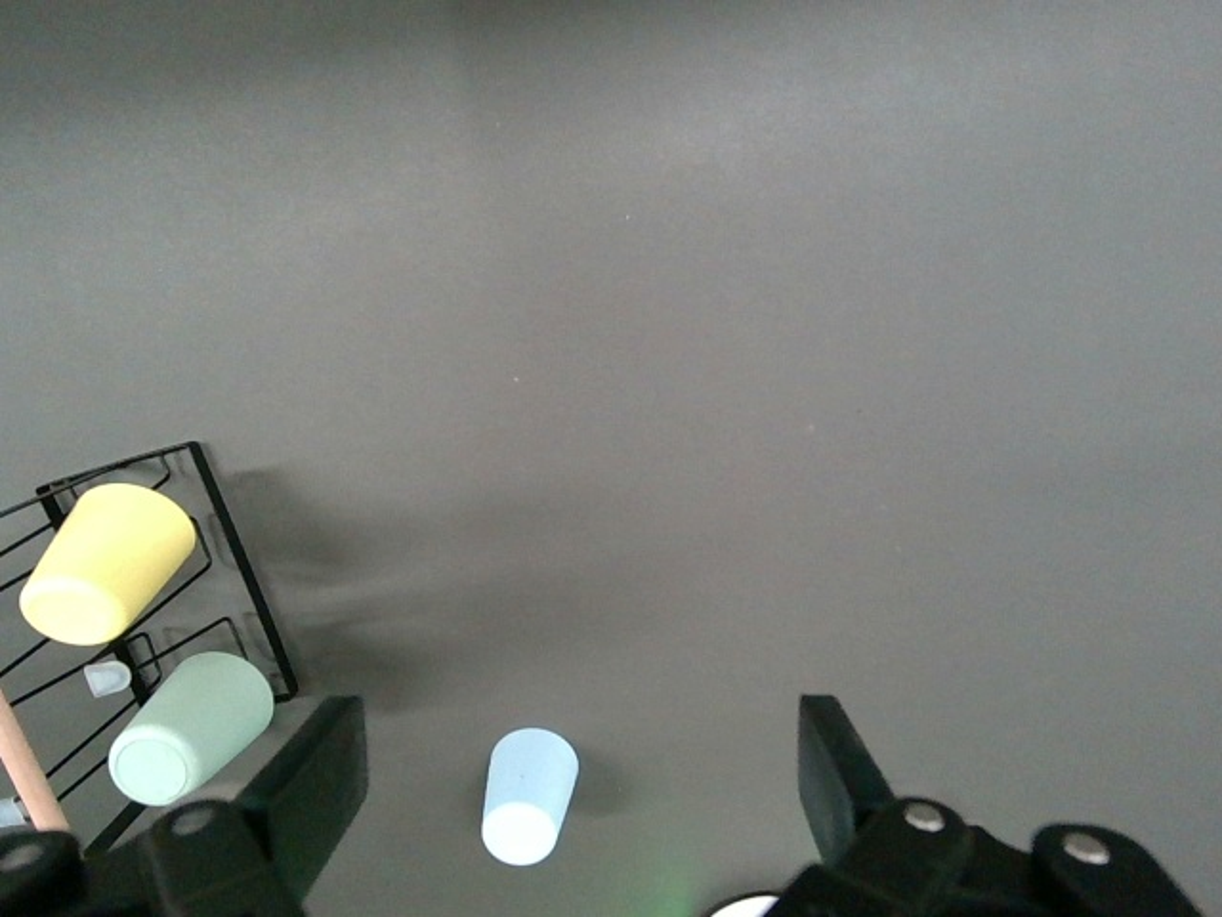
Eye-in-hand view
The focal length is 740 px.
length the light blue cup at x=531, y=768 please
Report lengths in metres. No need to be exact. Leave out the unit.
0.10
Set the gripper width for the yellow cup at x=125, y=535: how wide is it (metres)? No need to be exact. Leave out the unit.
0.07
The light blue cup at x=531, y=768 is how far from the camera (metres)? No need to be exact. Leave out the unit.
0.58
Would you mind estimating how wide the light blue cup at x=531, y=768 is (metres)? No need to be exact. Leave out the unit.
0.06
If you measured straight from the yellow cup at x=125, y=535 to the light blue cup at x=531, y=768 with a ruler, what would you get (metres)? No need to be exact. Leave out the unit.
0.34
